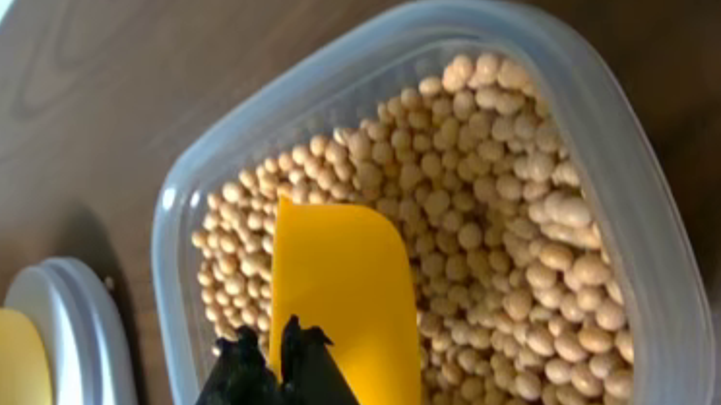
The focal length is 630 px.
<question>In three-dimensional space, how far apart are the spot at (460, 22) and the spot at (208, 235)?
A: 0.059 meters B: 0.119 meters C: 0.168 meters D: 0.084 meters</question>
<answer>B: 0.119 meters</answer>
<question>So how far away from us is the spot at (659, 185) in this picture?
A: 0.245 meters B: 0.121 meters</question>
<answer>B: 0.121 meters</answer>
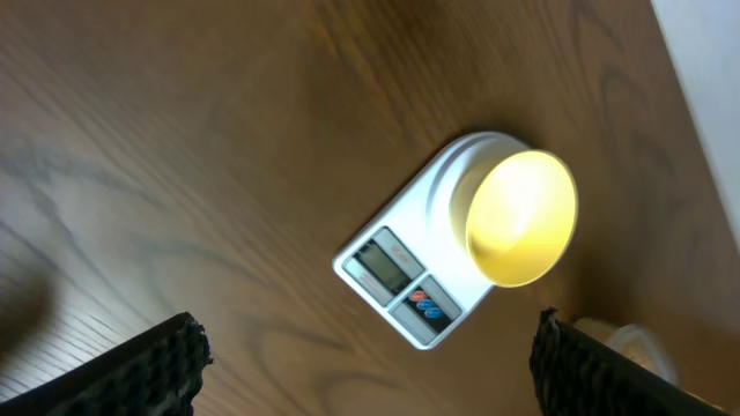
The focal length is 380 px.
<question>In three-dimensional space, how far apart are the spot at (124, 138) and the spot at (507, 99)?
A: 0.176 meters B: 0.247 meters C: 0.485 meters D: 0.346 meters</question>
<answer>D: 0.346 meters</answer>
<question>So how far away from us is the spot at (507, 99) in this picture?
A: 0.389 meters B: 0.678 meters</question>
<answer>A: 0.389 meters</answer>
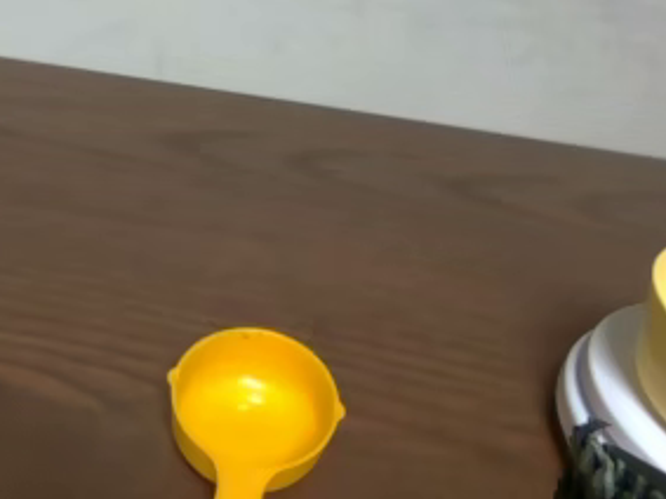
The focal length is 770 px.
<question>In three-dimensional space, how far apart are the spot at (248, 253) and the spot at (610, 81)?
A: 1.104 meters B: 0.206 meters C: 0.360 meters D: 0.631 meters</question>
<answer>C: 0.360 meters</answer>
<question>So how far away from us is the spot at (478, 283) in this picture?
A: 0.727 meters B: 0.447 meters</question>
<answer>B: 0.447 meters</answer>
